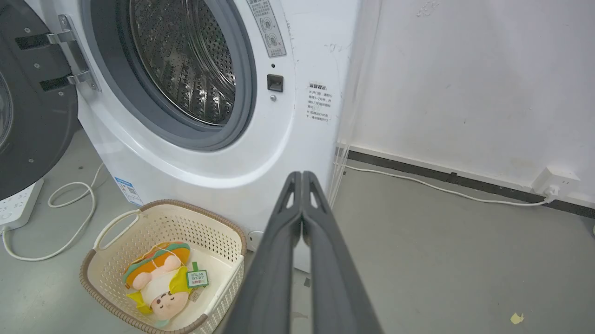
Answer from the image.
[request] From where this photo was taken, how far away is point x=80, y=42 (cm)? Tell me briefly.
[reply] The range from the camera to point x=80, y=42 is 42.0 centimeters.
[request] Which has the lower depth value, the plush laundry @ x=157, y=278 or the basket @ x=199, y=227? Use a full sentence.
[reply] Of the basket @ x=199, y=227 and the plush laundry @ x=157, y=278, the one nearer the lens is the plush laundry.
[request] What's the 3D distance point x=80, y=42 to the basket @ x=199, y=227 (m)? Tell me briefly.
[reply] The distance from point x=80, y=42 to the basket @ x=199, y=227 is 0.454 meters.
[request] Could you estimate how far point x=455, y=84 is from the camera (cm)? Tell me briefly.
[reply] Point x=455, y=84 appears at a camera distance of 67.5 centimeters.
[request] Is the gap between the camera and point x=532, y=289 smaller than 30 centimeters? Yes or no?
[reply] No
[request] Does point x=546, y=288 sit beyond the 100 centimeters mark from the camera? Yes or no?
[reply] No
